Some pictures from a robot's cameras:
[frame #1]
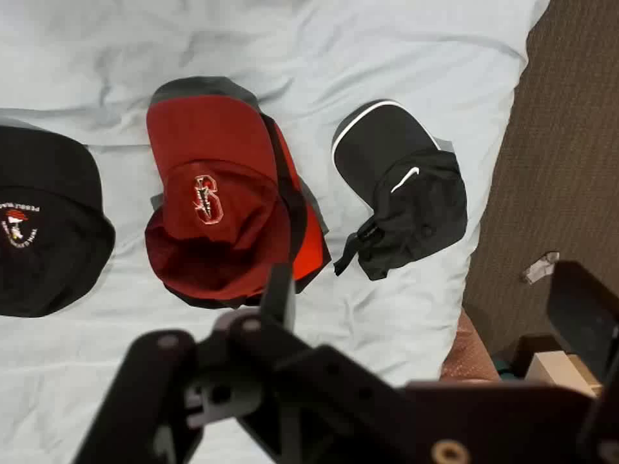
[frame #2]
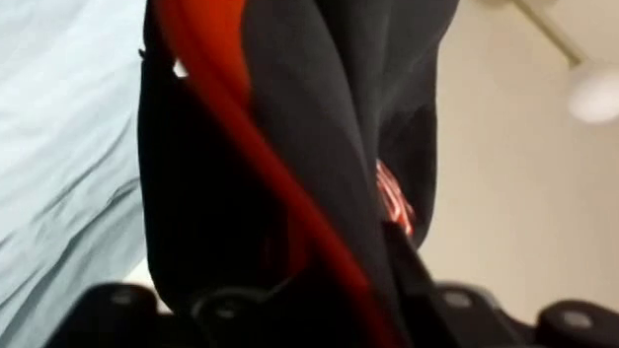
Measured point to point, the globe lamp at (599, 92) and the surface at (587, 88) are 2.7 cm apart.
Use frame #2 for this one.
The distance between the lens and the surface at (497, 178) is 195.2 cm.
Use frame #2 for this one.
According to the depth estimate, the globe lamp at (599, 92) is 186.9 cm from the camera.
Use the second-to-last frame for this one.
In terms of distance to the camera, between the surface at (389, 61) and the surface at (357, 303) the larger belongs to the surface at (357, 303).
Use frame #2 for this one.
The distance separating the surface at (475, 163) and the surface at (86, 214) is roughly 112.1 cm.
